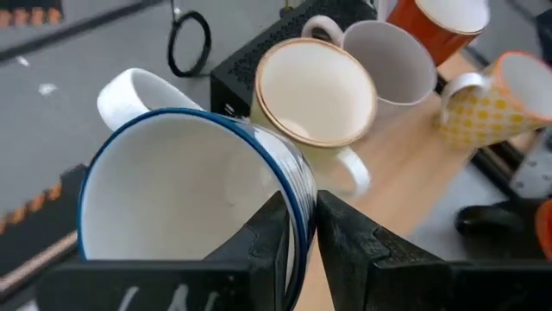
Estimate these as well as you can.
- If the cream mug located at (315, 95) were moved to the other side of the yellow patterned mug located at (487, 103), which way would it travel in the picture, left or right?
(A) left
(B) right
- B
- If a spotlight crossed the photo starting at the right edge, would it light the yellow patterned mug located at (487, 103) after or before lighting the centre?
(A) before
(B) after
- A
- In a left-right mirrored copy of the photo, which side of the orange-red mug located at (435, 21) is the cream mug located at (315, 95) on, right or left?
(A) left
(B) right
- B
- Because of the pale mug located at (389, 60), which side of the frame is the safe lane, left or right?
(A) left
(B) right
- A
